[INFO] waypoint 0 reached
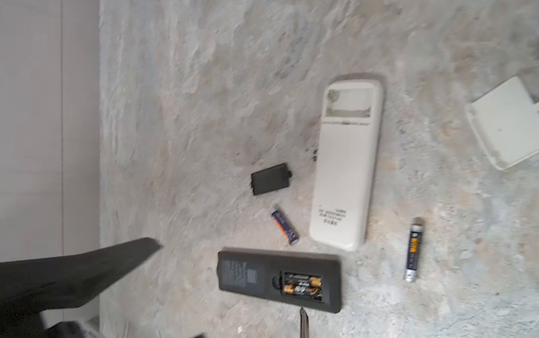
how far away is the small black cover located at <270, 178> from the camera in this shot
38.1 centimeters
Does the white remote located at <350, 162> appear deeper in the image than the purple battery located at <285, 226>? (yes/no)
no
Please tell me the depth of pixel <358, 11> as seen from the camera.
31.7 centimeters
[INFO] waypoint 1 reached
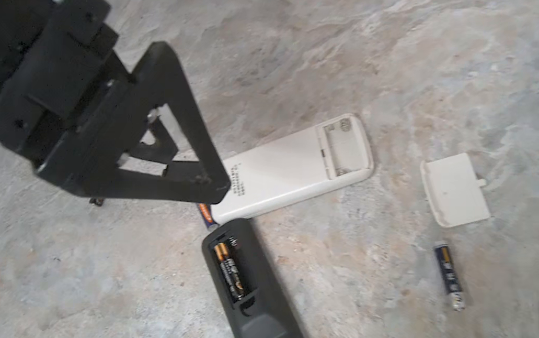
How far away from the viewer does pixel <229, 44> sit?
39.5 centimeters
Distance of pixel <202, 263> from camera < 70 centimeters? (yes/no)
yes
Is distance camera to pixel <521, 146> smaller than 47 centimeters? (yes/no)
yes
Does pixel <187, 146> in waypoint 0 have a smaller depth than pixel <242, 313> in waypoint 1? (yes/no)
no
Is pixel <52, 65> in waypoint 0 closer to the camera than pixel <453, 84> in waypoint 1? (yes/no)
no
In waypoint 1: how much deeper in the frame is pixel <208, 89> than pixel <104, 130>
23.3 centimeters
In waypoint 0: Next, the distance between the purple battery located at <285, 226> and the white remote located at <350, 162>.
10.1 centimeters
